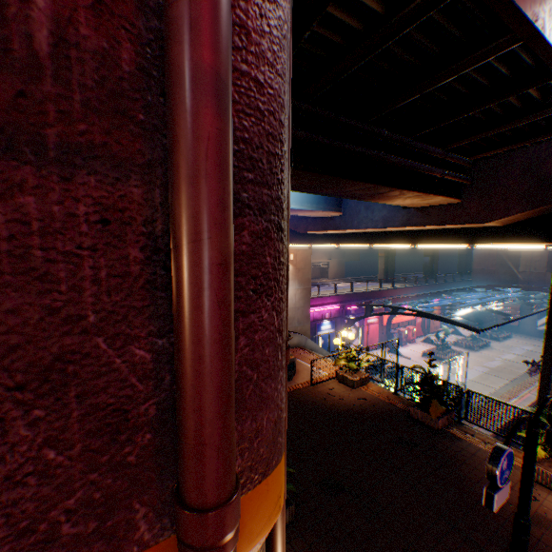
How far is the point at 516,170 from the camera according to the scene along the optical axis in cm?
911

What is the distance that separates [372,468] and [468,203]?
8810 mm

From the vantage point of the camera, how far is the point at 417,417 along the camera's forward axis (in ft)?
34.5

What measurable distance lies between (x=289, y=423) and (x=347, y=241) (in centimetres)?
995

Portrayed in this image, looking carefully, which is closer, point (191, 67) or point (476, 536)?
point (191, 67)

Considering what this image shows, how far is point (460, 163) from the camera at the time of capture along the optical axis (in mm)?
9629

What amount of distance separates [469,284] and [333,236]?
42.0 meters

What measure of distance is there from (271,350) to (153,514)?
0.77 meters

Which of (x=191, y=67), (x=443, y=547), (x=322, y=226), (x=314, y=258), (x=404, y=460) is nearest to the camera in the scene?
(x=191, y=67)

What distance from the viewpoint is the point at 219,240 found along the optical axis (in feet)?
2.93

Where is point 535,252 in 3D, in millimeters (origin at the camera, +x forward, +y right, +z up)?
(42190, 35863, 3165)

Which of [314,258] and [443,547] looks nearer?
[443,547]

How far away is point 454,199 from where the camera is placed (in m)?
10.3

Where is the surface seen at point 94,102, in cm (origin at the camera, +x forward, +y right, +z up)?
(93, -54, 52)

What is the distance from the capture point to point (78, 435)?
97 centimetres

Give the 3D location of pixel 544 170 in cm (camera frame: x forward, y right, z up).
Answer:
(857, 749, 292)

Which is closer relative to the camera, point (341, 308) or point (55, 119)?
point (55, 119)

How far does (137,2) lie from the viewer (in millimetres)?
974

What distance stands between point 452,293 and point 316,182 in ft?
115

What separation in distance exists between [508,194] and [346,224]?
21.3ft

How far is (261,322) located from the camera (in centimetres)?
138

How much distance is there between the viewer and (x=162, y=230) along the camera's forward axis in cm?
107

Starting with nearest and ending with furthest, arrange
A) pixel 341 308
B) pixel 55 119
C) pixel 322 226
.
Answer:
pixel 55 119 < pixel 322 226 < pixel 341 308
